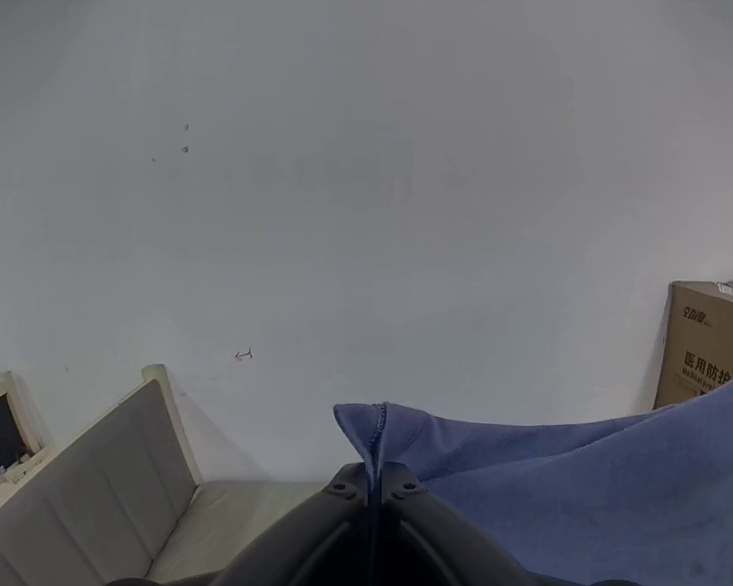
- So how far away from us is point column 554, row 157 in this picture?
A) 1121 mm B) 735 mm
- B
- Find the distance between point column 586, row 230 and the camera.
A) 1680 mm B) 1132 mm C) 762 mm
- C
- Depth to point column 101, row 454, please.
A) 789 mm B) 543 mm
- B
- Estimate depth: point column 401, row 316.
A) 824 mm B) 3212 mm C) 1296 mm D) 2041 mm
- A
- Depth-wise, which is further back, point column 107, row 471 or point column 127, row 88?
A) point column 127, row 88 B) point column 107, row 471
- A
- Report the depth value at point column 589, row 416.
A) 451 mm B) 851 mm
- B
